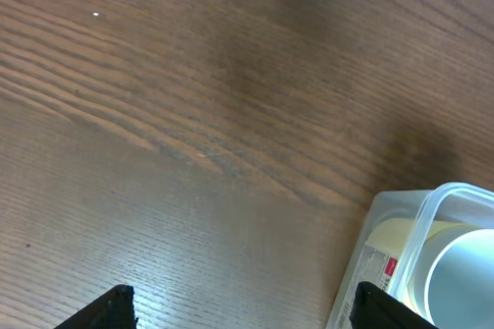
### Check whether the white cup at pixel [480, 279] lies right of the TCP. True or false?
True

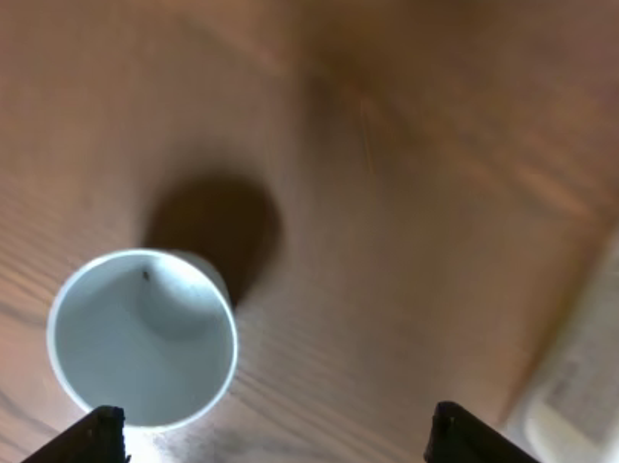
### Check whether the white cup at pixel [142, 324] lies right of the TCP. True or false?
False

